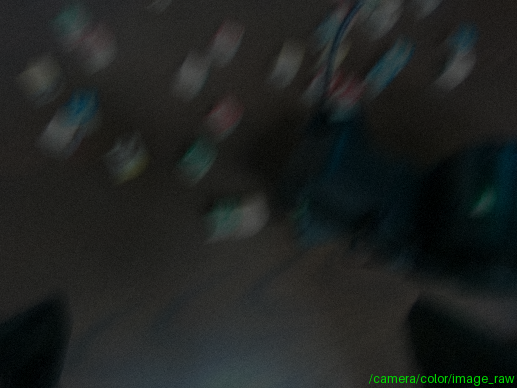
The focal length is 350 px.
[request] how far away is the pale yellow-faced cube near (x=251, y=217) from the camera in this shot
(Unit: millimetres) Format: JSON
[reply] {"result_mm": 400}
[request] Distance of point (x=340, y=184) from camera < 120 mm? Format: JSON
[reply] {"result": false}
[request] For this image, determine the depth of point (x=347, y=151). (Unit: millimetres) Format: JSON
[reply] {"result_mm": 228}
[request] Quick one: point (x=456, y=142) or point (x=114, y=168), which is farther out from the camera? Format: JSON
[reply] {"result": "point (x=456, y=142)"}
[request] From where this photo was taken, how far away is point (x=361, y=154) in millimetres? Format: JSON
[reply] {"result_mm": 231}
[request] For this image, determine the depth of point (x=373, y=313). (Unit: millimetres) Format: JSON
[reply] {"result_mm": 434}
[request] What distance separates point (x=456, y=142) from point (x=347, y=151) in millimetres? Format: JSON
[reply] {"result_mm": 402}
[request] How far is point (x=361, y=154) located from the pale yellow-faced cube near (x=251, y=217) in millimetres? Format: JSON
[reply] {"result_mm": 192}
